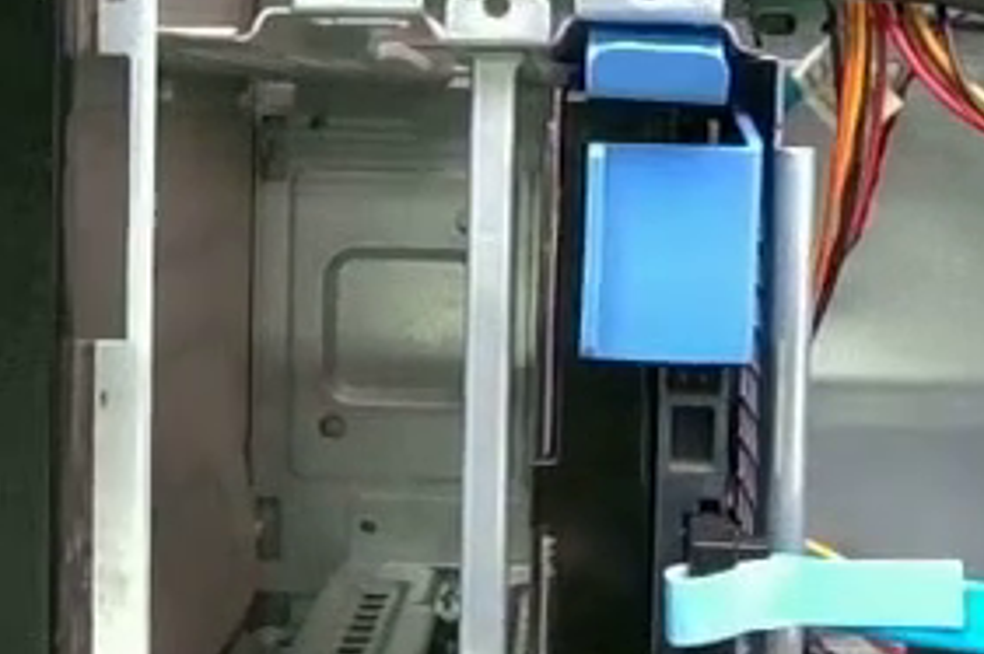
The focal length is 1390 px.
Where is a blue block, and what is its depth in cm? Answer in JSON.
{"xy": [670, 208], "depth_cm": 16.5}
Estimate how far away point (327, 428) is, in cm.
31.8
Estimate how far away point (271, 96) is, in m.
0.315
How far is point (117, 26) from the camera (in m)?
0.153
